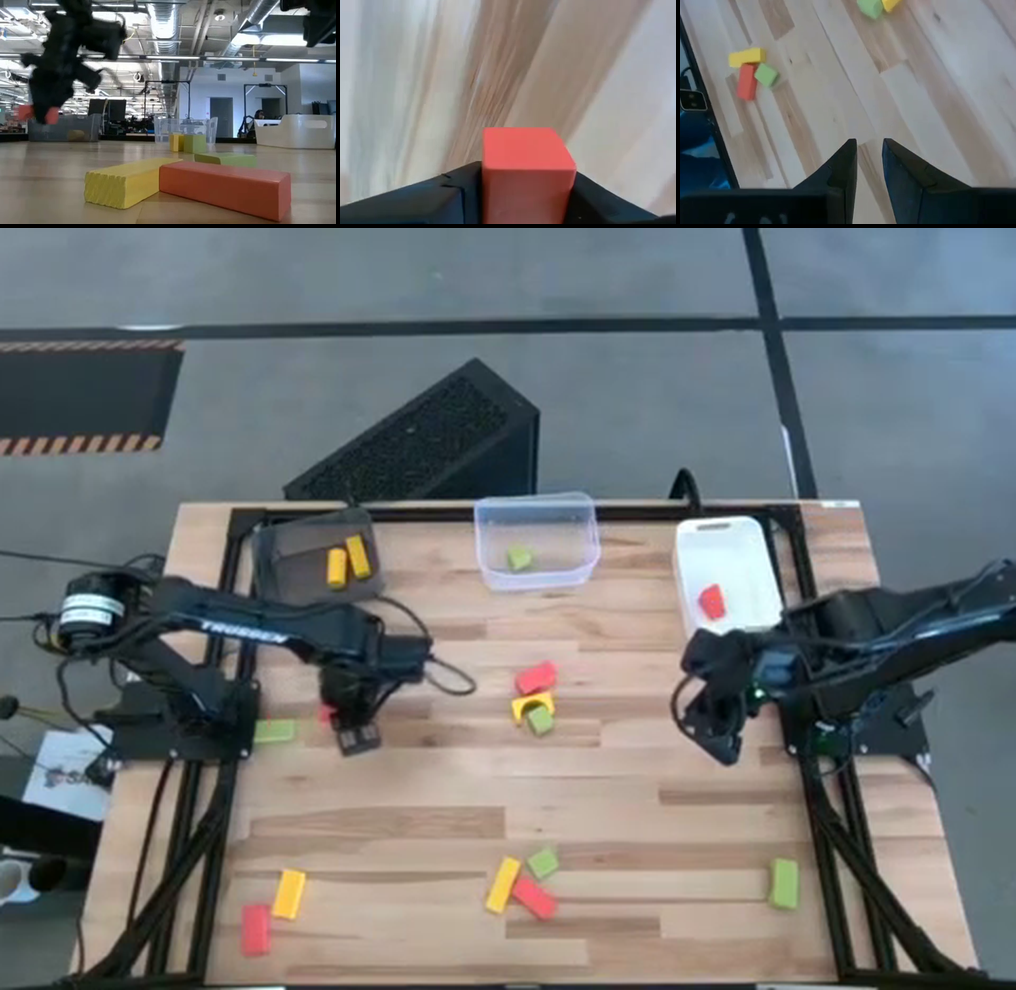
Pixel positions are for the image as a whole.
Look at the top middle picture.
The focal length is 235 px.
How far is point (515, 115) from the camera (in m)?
0.142
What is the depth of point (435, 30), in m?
0.117
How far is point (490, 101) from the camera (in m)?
0.137
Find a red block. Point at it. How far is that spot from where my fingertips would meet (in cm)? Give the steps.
Where the fingertips would meet: pixel (516, 173), depth ≈ 11.0 cm
Red block: pixel (527, 180), depth ≈ 7.8 cm
Ahead = object depth − fingertip depth = 7.8 − 11.0 = -3.2 cm
Right of the fingertips ≈ 0.1 cm
Down from the fingertips ≈ -0.3 cm
Straight-line distance = √(ahead² + right² + down²) = √((-3.2)² + 0.1² + (-0.3)²) = 3.2 cm
